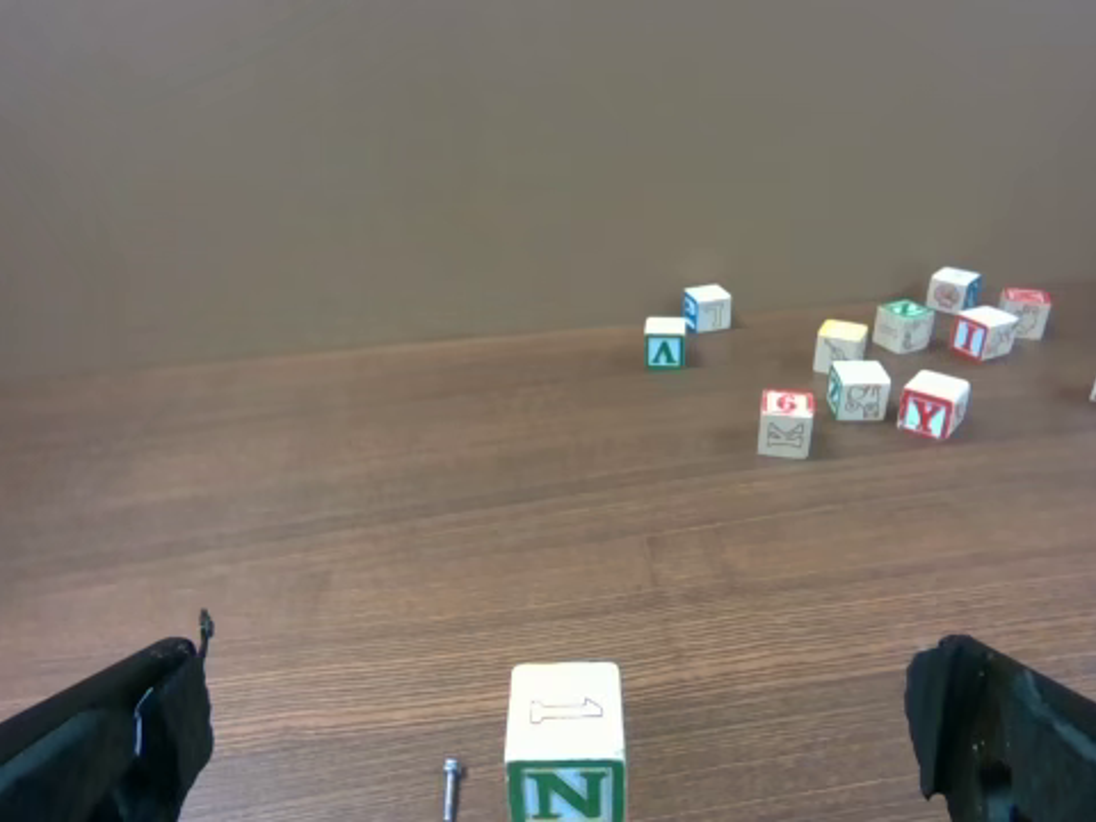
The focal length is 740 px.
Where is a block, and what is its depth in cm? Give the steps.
Pixel: (562, 727)
Edges: (505, 742), (624, 742)
Apparent size = 624 - 505 = 119 px
True size ≈ 3.0 cm
Distance from the camera = focal length × true size / apparent size = 740 × 3.0 / 119 = 18.7 cm
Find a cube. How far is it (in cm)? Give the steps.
Pixel: (932, 396)
Edges: (903, 396), (964, 413)
Apparent size = √((964 - 903)² + (413 - 396)²) = 63 px
True size ≈ 3.7 cm
Distance from the camera = focal length × true size / apparent size = 740 × 3.7 / 63 = 43.5 cm
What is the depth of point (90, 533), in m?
0.42
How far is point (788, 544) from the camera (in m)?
0.38
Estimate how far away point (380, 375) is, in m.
0.57
